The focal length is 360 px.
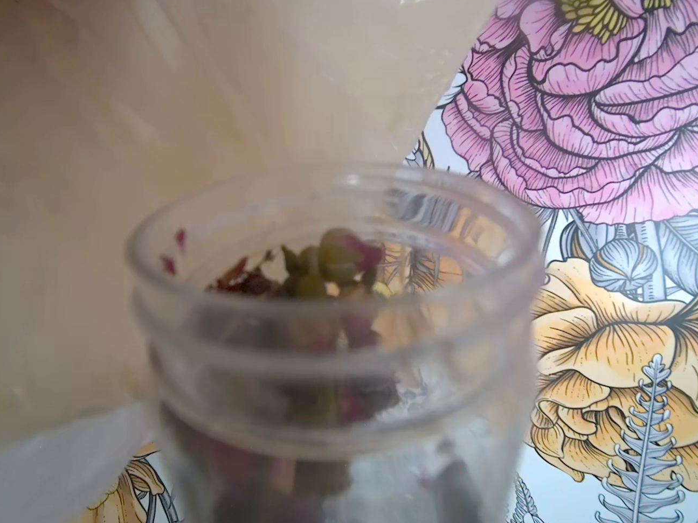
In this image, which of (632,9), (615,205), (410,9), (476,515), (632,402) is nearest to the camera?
(476,515)

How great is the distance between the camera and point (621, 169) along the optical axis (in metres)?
0.309

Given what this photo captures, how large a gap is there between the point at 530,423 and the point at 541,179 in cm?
28.2

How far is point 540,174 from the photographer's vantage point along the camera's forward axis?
1.121ft

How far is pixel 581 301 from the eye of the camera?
36.6 centimetres

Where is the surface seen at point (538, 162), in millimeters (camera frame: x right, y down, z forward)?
(180, -87, 339)

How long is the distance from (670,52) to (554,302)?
220 millimetres

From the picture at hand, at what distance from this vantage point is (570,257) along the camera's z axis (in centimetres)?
35.6

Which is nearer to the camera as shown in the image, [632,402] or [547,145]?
[547,145]

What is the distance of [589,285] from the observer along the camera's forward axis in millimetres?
356

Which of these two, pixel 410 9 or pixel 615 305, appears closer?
pixel 410 9

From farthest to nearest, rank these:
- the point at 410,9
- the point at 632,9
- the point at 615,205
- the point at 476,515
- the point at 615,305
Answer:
the point at 615,305 → the point at 615,205 → the point at 632,9 → the point at 410,9 → the point at 476,515

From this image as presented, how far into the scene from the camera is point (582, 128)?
313 mm

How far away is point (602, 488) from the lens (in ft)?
1.406

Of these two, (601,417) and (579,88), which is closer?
(579,88)

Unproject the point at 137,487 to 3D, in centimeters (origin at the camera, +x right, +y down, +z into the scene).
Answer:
(-31.5, 31.4, 54.9)

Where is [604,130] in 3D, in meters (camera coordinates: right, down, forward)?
(0.220, -0.106, 0.306)

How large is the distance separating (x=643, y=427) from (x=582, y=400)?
6.0 cm

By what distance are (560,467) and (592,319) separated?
0.201 m

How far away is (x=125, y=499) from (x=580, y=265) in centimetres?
66.5

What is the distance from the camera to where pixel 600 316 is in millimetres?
362

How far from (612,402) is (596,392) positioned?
1.7cm

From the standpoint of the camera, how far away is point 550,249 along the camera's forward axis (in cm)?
36.2
